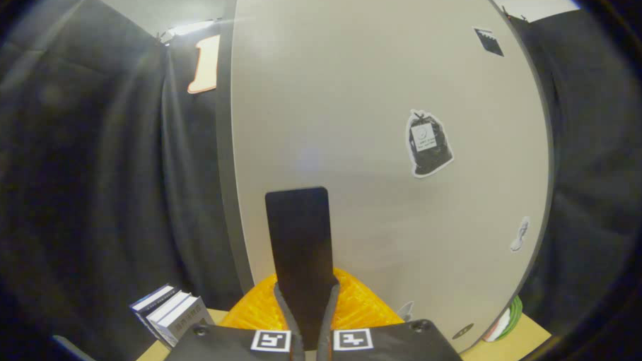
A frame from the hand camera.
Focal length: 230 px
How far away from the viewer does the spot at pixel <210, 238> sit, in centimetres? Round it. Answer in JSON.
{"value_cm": 71}
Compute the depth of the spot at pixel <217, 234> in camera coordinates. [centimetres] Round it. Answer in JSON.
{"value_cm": 72}
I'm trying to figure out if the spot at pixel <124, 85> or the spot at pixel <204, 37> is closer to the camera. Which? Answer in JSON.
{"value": "spot at pixel <124, 85>"}
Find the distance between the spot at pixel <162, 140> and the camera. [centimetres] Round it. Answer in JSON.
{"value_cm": 71}
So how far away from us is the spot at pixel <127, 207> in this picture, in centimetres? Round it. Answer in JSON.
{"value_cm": 58}
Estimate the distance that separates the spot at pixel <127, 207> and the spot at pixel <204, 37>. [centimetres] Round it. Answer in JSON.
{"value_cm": 88}
